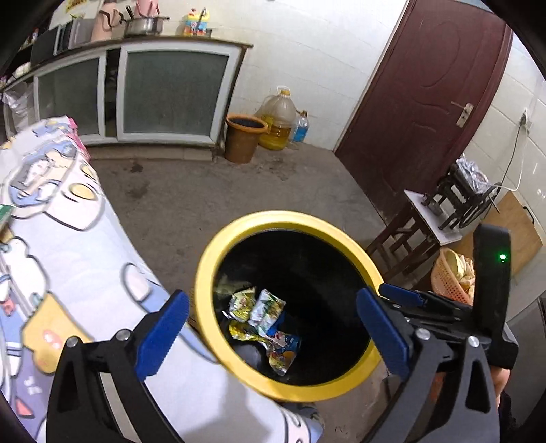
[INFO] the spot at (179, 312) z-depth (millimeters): 96
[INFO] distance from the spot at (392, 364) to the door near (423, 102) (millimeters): 1641
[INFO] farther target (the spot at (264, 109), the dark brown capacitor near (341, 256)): not in this picture
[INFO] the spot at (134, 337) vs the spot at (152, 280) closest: spot at (134, 337)
